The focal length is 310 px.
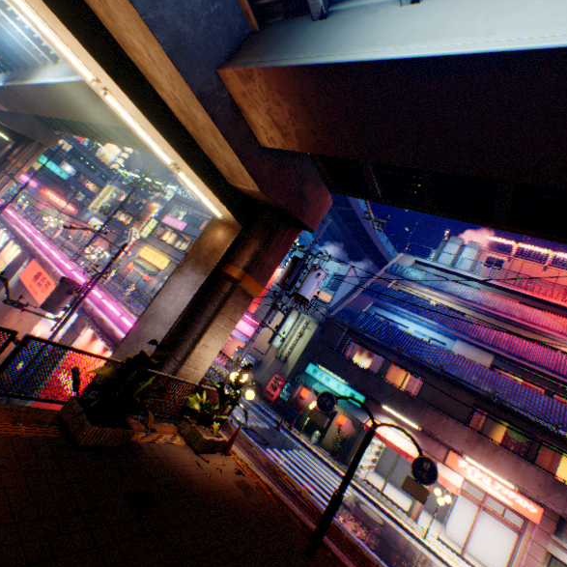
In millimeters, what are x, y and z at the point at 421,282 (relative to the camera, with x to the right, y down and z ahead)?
(10918, -94, 24292)

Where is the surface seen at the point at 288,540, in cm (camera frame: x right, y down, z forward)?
(11, 576, 708)

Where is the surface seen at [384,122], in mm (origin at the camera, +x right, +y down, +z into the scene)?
(1770, -2821, 5307)

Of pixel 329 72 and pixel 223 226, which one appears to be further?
pixel 223 226

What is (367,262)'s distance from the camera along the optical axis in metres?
52.3

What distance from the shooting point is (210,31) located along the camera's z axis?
6.10 meters

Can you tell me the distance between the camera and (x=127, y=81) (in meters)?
6.63

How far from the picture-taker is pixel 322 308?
25390 millimetres

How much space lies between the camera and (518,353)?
18022 millimetres

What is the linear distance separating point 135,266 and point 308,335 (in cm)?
2336

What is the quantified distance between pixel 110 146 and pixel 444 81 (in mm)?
75043

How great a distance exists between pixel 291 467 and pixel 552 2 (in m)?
15.0

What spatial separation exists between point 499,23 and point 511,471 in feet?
58.1

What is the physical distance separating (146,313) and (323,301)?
54.9 feet

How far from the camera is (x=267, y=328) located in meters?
26.7

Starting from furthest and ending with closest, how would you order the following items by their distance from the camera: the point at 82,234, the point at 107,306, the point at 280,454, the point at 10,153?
1. the point at 82,234
2. the point at 10,153
3. the point at 107,306
4. the point at 280,454

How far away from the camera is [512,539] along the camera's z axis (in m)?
16.4

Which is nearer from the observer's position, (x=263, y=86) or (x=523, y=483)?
(x=263, y=86)

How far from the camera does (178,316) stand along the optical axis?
32.7ft

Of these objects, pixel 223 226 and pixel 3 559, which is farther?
pixel 223 226

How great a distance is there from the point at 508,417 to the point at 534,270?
13561 mm

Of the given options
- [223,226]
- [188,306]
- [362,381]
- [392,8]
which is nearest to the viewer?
[392,8]

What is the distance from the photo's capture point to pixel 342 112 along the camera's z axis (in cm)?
566
